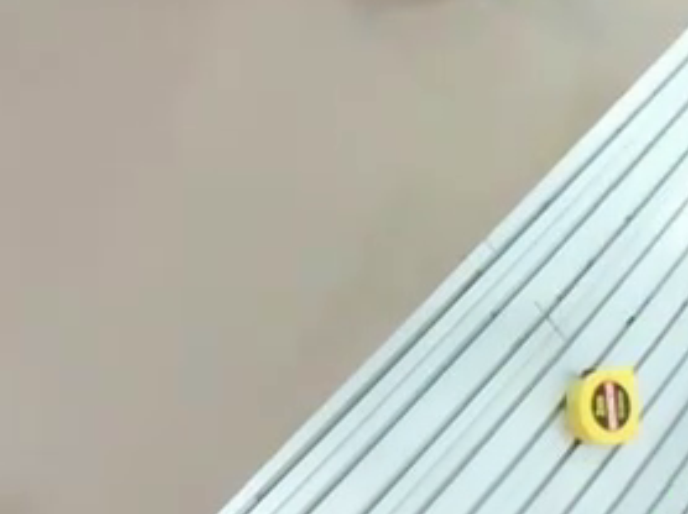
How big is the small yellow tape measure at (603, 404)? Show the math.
Real span ~ 5.7 cm
Edge pixels: (603, 369), (603, 443)
Apparent span = 443 - 369 = 74 px
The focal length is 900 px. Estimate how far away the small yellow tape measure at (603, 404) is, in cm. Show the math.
Distance = focal length * real span / apparent span = 900 * 5.7 / 74 = 69.3 cm
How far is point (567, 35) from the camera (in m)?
0.56
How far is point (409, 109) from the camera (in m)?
0.51
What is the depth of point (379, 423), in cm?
62.4
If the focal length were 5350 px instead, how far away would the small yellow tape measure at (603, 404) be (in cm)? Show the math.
Distance = focal length * real span / apparent span = 5350 * 5.7 / 74 = 412.1 cm
